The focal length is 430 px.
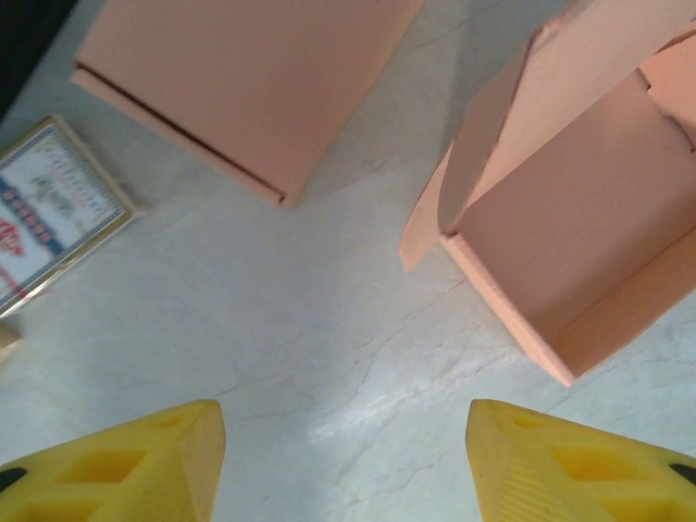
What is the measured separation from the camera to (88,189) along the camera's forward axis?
204 mm

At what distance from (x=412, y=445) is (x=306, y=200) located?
6.24 inches

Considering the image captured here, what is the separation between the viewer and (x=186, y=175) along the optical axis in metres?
0.224

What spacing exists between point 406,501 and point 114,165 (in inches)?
10.10

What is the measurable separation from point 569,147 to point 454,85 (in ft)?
0.245

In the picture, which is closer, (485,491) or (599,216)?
(485,491)

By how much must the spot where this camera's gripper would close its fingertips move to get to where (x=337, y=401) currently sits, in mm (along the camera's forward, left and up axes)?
(156, 3, -46)

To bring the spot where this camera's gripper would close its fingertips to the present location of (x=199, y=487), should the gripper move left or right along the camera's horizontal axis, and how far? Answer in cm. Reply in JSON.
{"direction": "left", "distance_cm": 2.7}

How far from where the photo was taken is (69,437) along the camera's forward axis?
0.240 metres

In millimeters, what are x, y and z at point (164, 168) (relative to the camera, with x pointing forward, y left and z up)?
(223, 93, 49)

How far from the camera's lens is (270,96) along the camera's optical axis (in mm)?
181

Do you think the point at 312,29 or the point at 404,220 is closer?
the point at 312,29

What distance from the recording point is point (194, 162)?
0.224 meters

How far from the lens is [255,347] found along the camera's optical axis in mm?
241

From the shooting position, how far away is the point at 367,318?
24.3 centimetres

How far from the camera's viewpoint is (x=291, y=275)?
0.775ft

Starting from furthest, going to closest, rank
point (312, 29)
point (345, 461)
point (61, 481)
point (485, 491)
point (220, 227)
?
point (345, 461) > point (220, 227) > point (312, 29) > point (485, 491) > point (61, 481)

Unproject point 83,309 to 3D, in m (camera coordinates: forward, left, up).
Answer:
(0.230, 0.141, -0.026)

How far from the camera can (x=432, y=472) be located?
0.260m

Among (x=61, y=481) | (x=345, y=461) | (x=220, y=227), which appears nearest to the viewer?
(x=61, y=481)

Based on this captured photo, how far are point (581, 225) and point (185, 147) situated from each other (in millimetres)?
216

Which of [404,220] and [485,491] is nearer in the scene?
[485,491]

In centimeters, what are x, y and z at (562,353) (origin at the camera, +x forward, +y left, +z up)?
(23.6, -12.3, -5.1)

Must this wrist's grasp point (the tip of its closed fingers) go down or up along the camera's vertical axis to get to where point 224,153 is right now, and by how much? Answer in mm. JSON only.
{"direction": "up", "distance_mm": 82}

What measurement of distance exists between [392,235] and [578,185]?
110 mm

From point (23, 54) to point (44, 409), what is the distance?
0.185 meters

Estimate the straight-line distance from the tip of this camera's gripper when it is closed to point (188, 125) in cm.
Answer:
14.4
